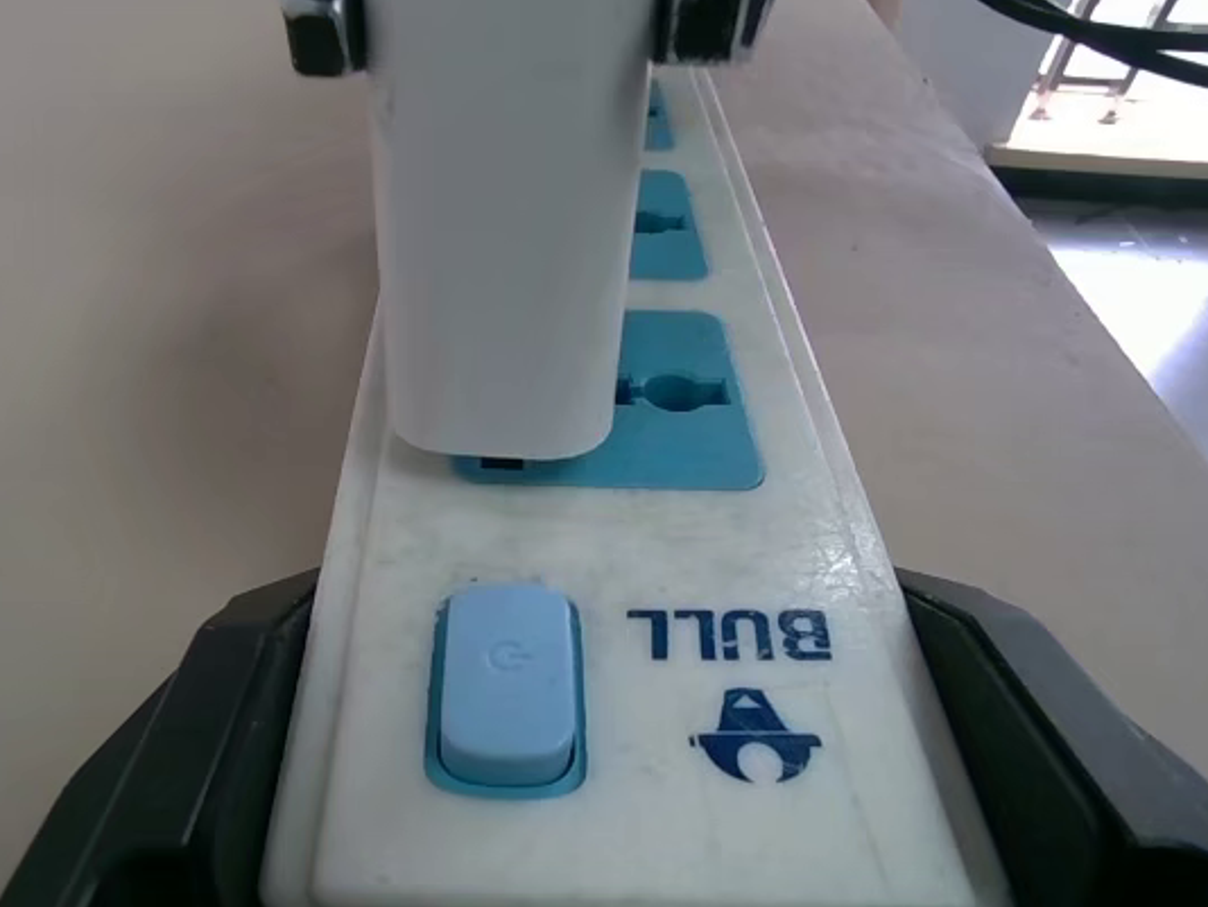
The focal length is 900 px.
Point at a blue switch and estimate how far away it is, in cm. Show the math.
Position in the image: (507, 702)
Opposite edges: (433, 690), (580, 690)
Apparent span = 580 − 433 = 147 px
Real span ≈ 1.2 cm
Distance = focal length × real span ÷ apparent span = 900 × 1.2 ÷ 147 = 7.3 cm
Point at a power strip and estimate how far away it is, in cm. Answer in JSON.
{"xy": [768, 851], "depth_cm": 6.8}
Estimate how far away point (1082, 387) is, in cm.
17.4
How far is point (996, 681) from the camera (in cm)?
7.4
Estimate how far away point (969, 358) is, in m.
0.180
